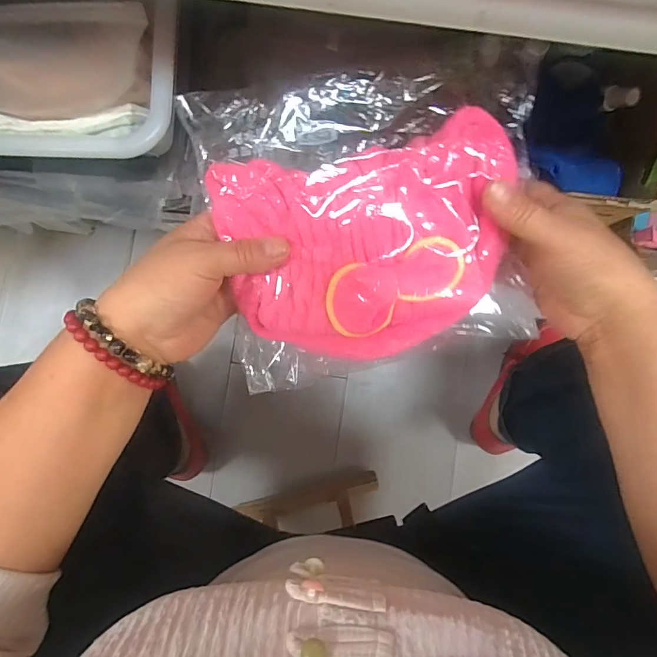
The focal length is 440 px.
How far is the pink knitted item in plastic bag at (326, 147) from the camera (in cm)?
30.4
